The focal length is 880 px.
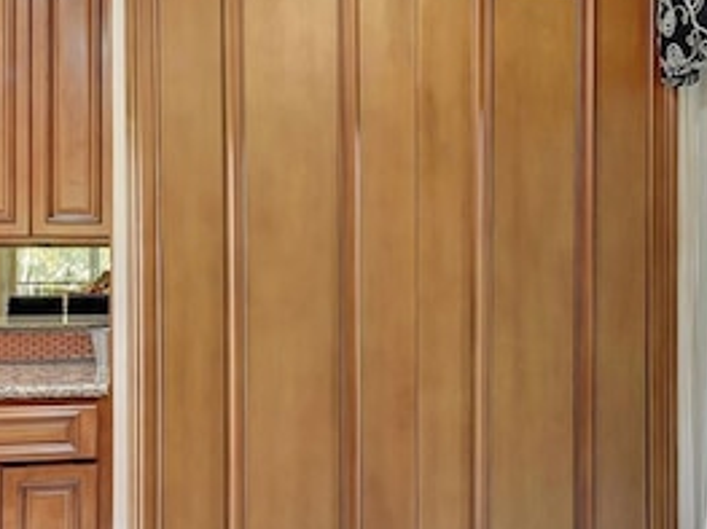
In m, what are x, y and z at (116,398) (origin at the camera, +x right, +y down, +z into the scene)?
(-0.68, 0.39, 2.55)

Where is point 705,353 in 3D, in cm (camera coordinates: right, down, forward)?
(108, 27, 266)

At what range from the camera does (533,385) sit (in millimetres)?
2675

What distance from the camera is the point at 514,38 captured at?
2.68 m

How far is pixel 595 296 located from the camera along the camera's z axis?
271 cm

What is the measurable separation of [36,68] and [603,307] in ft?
6.53

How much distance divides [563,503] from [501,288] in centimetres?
69

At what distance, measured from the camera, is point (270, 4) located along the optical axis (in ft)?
8.45

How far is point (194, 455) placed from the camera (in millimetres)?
2525

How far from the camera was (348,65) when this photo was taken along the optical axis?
2596mm

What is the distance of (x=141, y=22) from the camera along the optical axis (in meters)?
2.52

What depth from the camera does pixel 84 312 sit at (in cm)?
324

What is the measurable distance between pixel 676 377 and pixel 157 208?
167cm

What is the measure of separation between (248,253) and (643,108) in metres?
1.30

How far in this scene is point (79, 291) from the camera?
3.24 metres

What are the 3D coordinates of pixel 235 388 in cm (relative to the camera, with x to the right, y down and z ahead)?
(-34, 36, 253)

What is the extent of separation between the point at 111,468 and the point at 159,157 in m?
0.96

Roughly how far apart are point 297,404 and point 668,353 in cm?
118

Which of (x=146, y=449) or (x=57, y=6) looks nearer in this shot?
(x=146, y=449)
